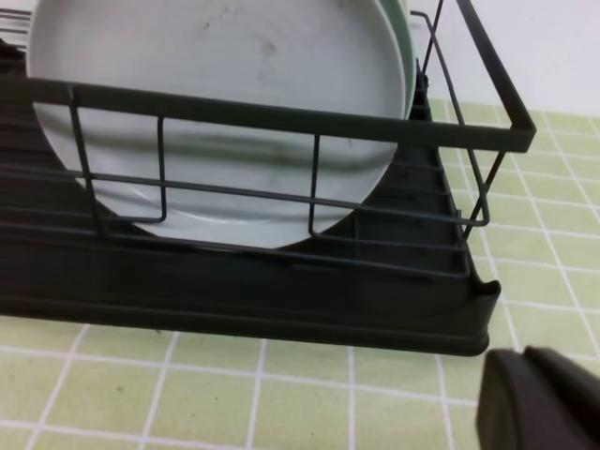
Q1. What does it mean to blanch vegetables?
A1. Boil briefly, then chill quickly

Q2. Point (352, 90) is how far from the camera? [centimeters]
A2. 30.3 cm

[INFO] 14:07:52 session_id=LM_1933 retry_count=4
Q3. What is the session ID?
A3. The session ID is LM_1933.

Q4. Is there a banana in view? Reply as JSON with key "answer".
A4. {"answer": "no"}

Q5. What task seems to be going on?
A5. The robot seems to be loading or unloading dishes at a rack.

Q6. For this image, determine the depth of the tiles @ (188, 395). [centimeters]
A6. 28.3 cm

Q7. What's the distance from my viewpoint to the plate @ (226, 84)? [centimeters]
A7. 30.5 cm

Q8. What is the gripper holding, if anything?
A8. Nothing that can be seen

